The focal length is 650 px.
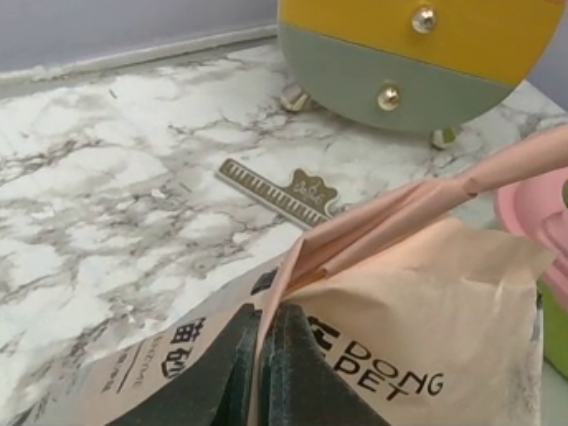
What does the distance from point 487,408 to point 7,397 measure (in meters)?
0.289

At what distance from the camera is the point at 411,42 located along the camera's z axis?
0.543 m

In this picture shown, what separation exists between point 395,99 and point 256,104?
0.131 meters

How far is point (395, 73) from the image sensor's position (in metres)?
0.564

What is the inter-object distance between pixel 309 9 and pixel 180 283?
24.7 centimetres

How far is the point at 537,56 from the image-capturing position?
551 millimetres

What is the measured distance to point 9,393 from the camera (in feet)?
1.204

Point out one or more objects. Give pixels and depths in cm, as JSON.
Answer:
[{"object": "soft tan paper bag", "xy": [425, 331], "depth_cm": 16.9}]

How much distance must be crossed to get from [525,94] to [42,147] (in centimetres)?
54.9

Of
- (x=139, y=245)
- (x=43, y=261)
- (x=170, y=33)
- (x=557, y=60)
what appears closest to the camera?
(x=43, y=261)

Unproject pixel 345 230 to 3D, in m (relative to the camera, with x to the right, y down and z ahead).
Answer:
(0.016, 0.005, 0.171)

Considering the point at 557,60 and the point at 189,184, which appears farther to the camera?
the point at 557,60

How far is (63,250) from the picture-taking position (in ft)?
1.462

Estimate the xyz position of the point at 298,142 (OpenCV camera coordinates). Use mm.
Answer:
(13, -63, 592)

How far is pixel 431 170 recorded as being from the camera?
614 millimetres

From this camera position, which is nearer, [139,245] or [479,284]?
[479,284]

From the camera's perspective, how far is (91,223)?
18.41 inches

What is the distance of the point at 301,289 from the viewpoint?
16.0 centimetres
